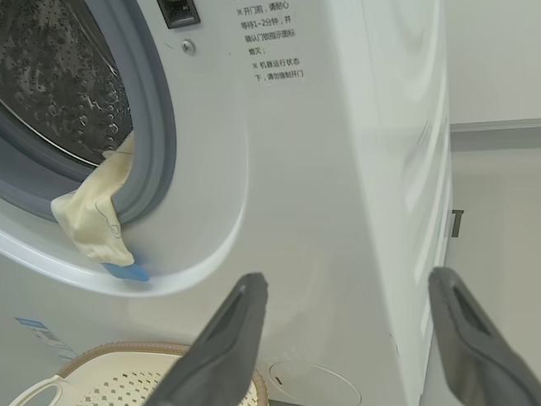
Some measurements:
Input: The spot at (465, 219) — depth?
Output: Roughly 680 mm.
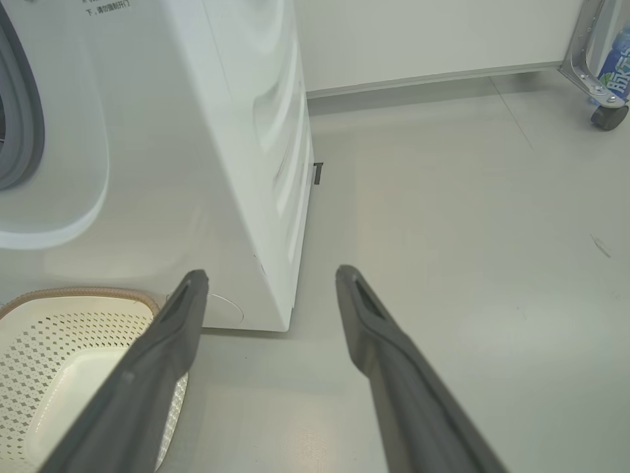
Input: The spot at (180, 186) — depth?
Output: Roughly 256 mm.
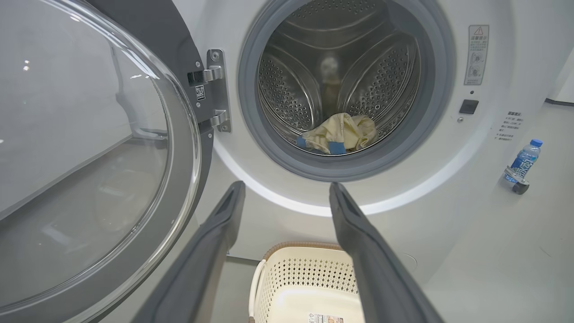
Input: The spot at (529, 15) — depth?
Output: Roughly 245 mm.
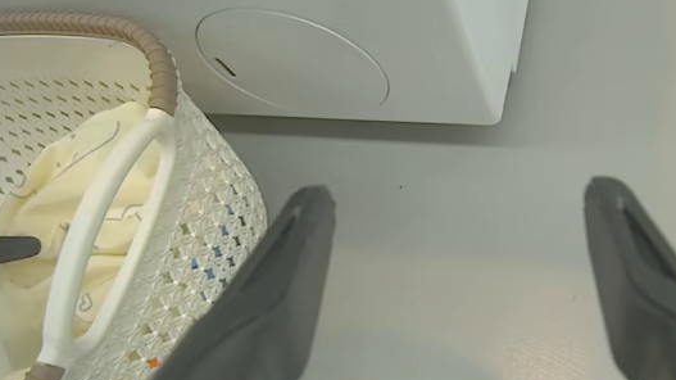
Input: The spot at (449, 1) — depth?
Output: Roughly 255 mm.
